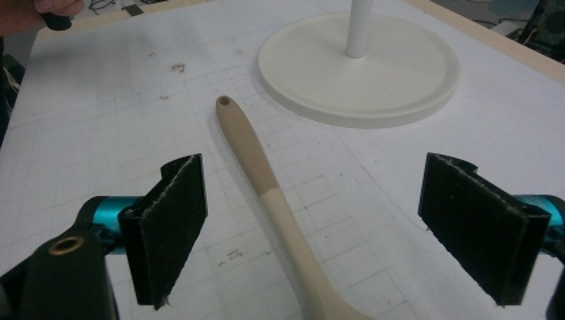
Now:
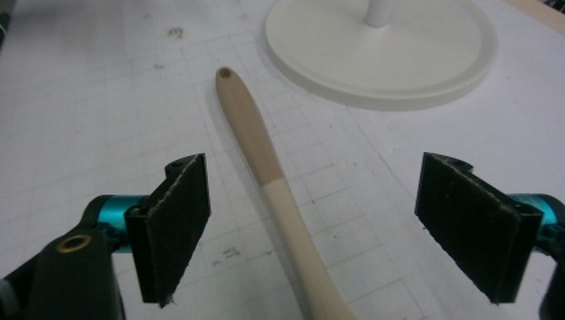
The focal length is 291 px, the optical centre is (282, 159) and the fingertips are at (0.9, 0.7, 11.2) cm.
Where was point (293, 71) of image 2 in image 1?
[284, 97]
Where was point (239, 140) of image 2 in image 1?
[238, 157]
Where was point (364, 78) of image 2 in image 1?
[346, 101]
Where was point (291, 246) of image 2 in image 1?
[289, 246]
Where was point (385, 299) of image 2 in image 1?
[372, 287]
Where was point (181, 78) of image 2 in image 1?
[185, 106]
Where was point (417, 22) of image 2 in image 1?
[391, 52]
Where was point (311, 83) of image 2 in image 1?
[300, 107]
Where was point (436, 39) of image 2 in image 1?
[407, 66]
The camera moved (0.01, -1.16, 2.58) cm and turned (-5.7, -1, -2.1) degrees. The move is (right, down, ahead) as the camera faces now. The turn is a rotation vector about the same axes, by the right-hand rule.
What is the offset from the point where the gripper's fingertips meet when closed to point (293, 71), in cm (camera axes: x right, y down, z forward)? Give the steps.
Match in image 1: (284, 97)
Lens distortion: small
Without the rotation = (284, 97) rotated by (5.7, 1, 2.1) degrees = (292, 66)
Disparity in y = 66 - 71 = -5 px, too small to triangulate
Estimated depth ~ 23.6 cm
Right of the camera = (x - centre x) * depth / focal length = (293 - 282) * 23.6 / 291 = 0.9 cm
Down from the camera = (y - centre y) * depth / focal length = (71 - 159) * 23.6 / 291 = -7.1 cm
From the fingertips = (right, down, depth) - fingertips = (0.9, -7.1, 23.6) - (0.9, 0.7, 11.2) = (0.0, -7.8, 12.4) cm
Would the fingertips close on that exact spot? no
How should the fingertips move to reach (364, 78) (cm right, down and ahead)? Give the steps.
Match in image 1: (346, 101)
Lens distortion: small
Without the rotation = (346, 101) rotated by (5.7, 1, 2.1) degrees = (356, 72)
Disparity in x = 356 - 364 = -8 px, too small to triangulate
Estimated depth ~ 22.6 cm
Right of the camera = (x - centre x) * depth / focal length = (364 - 282) * 22.6 / 291 = 6.4 cm
Down from the camera = (y - centre y) * depth / focal length = (78 - 159) * 22.6 / 291 = -6.3 cm
From the fingertips = (right, down, depth) - fingertips = (6.4, -6.3, 22.6) - (0.9, 0.7, 11.2) = (5.5, -7.0, 11.4) cm
Would the fingertips close on that exact spot? no
